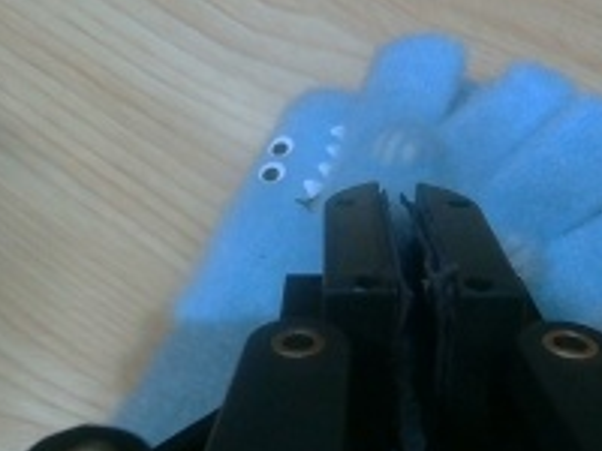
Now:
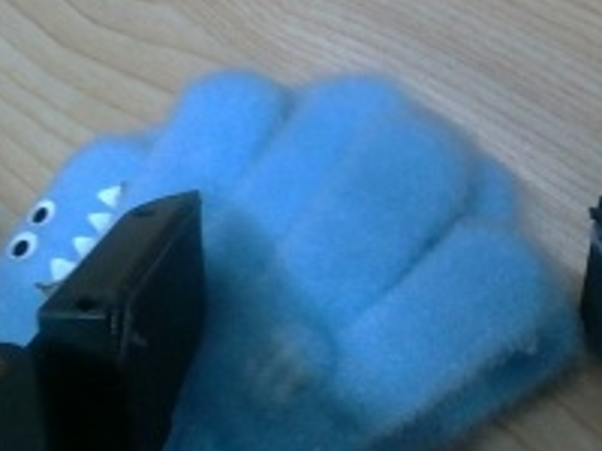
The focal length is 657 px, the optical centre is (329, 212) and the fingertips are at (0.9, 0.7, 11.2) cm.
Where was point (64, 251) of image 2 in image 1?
[312, 174]
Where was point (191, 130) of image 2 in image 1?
[394, 79]
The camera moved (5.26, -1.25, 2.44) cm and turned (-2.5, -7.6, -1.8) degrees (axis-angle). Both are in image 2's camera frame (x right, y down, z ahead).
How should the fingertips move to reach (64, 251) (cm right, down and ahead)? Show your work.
In image 1: (312, 174)
Lens distortion: small
Corrected for the turn = (312, 174) rotated by (2.5, 7.6, 1.8) degrees = (401, 146)
Parallax in x = 401 - 64 = 337 px
Pixels from centre = 401 - 329 = 72 px
Depth = (focal length * move right - pixels from centre * move ahead) / parallax = (657 * 5.26 - 72 * 2.44) / 337 = (3455.82 - 175.68) / 337 = 3280.14 / 337 = 9.7 cm
Right of the camera = (x - centre x) * depth / focal length = (64 - 329) * 9.7 / 657 = -3.9 cm
Down from the camera = (y - centre y) * depth / focal length = (251 - 212) * 9.7 / 657 = 0.6 cm
From the fingertips = (right, down, depth) - fingertips = (-3.9, 0.6, 9.7) - (0.9, 0.7, 11.2) = (-4.8, -0.1, -1.5) cm
Between the fingers? maybe
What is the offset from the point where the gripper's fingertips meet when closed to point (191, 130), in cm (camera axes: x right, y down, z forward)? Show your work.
In image 1: (394, 79)
Lens distortion: small
Corrected for the turn = (394, 79) rotated by (2.5, 7.6, 1.8) degrees = (490, 49)
Parallax in x = 490 - 191 = 299 px
Pixels from centre = 490 - 329 = 161 px
Depth = (focal length * move right - pixels from centre * move ahead) / parallax = (657 * 5.26 - 161 * 2.44) / 299 = (3455.82 - 392.84) / 299 = 3062.98 / 299 = 10.2 cm
Right of the camera = (x - centre x) * depth / focal length = (191 - 329) * 10.2 / 657 = -2.1 cm
Down from the camera = (y - centre y) * depth / focal length = (130 - 212) * 10.2 / 657 = -1.3 cm
From the fingertips = (right, down, depth) - fingertips = (-2.1, -1.3, 10.2) - (0.9, 0.7, 11.2) = (-3.0, -2.0, -1.0) cm
Between the fingers? no
